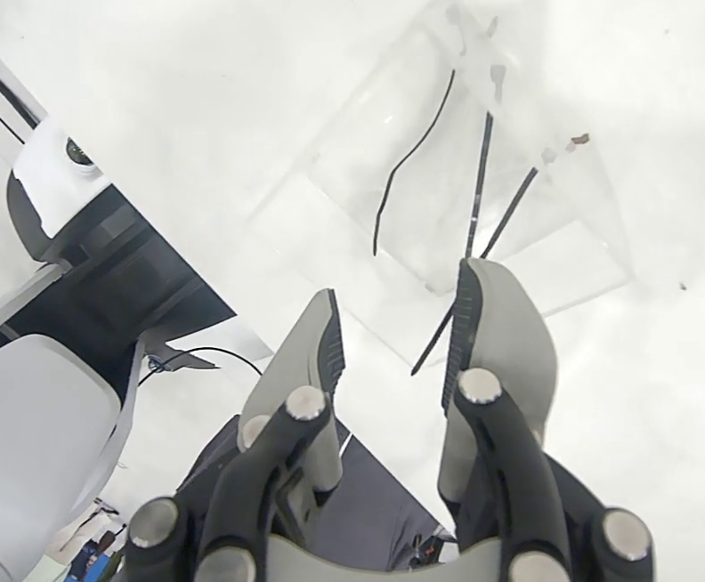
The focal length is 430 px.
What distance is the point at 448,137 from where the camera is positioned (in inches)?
6.01

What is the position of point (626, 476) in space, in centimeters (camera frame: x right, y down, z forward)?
(17.1, 11.5, 24.8)

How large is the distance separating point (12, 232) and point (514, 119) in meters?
1.914

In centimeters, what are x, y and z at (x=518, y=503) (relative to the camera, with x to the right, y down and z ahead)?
(2.7, 3.4, 6.5)

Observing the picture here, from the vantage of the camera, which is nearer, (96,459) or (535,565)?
(535,565)

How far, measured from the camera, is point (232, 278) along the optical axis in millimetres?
246

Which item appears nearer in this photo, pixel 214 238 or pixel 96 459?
pixel 214 238

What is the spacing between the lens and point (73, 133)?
8.38 inches

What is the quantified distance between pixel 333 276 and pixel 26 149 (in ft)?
2.719

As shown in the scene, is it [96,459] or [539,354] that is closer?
[539,354]

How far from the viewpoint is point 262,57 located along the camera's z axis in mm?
157

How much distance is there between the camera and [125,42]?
0.171 m

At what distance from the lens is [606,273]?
0.165 m

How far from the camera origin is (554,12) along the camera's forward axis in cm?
11.8

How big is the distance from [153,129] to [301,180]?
7.4 cm

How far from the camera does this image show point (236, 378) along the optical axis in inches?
73.02

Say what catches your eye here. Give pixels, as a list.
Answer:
- clear tray (347, 173)

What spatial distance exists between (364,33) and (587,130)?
8.0 cm
